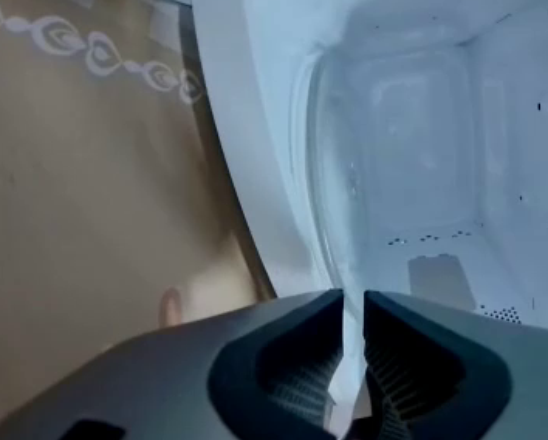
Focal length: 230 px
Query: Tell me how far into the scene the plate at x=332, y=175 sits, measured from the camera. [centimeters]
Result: 19.5 centimeters
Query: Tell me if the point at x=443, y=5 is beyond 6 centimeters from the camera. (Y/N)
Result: Y
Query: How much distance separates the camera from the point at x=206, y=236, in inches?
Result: 5.0 inches
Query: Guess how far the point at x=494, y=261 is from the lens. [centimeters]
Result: 20.6 centimeters
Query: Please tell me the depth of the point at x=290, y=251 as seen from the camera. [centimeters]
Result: 12.5 centimeters
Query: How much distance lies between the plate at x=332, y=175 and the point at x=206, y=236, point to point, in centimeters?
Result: 11.6 centimeters
